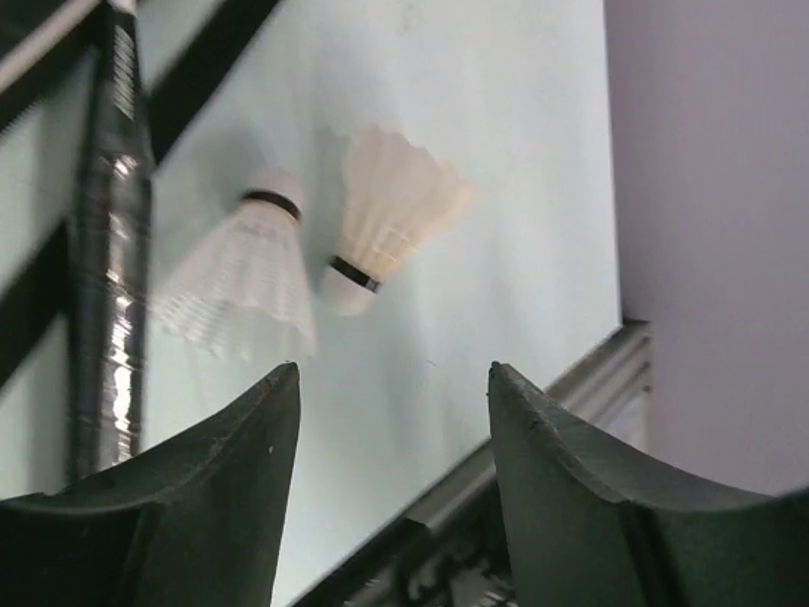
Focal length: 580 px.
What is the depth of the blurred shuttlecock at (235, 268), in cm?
22.6
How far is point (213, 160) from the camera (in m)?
0.235
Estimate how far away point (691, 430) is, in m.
0.623
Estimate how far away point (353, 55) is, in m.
0.285
